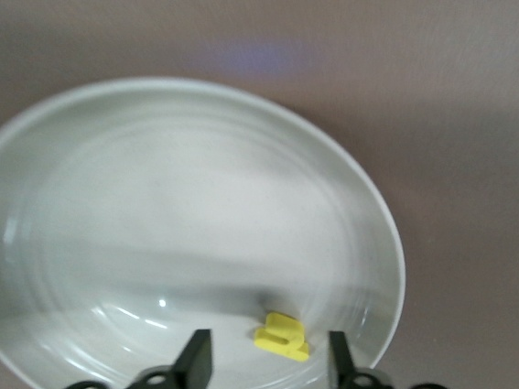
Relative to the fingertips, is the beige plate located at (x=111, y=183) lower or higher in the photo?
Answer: higher
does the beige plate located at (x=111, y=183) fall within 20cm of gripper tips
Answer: yep
